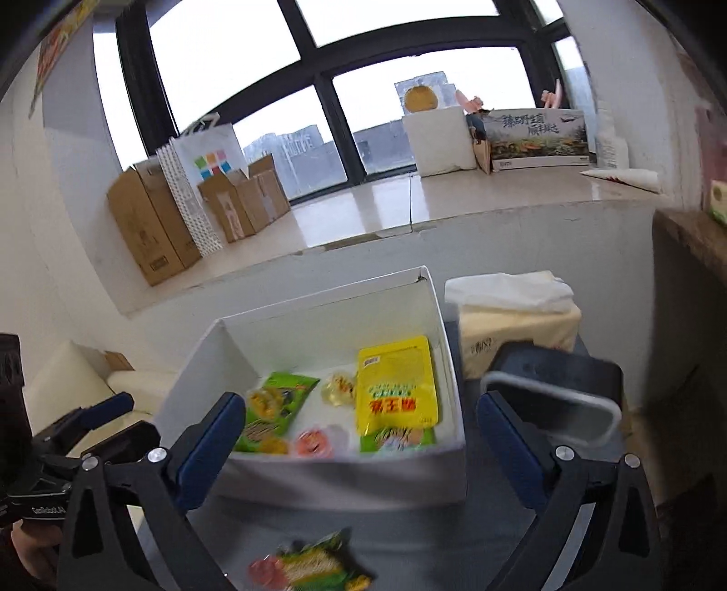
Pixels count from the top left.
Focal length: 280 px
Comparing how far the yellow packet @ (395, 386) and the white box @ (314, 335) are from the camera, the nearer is the yellow packet.
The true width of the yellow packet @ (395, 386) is 8 centimetres.
